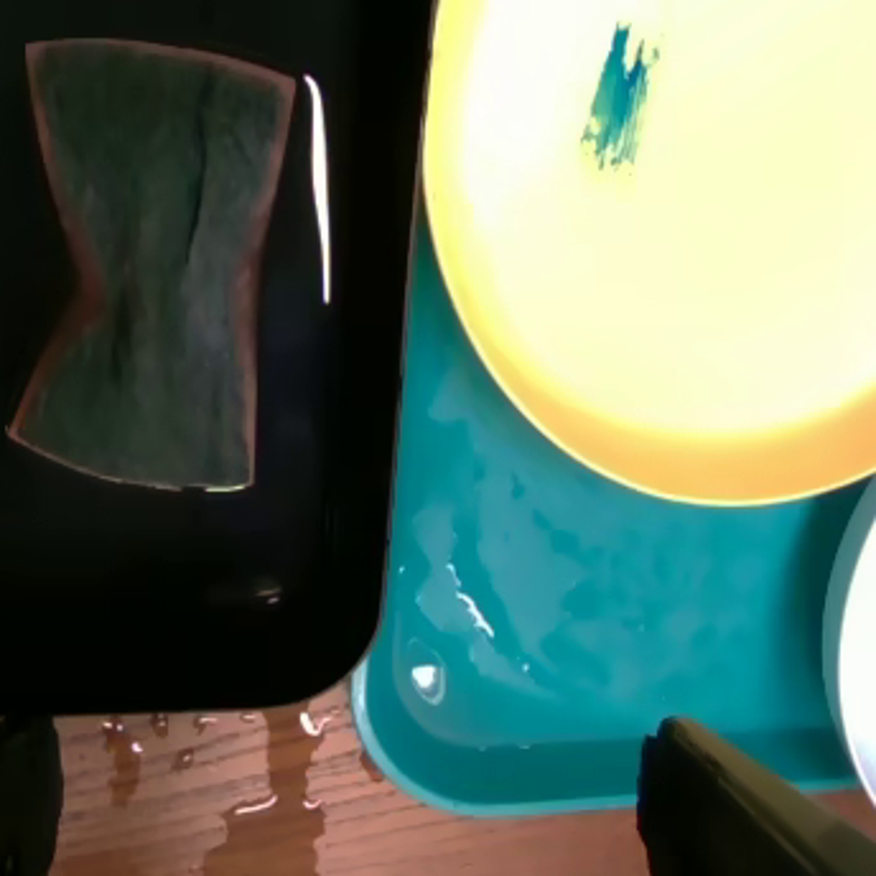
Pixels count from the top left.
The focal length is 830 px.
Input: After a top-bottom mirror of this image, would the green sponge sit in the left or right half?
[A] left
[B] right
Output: A
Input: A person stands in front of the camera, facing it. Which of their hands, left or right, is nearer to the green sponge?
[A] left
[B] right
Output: B
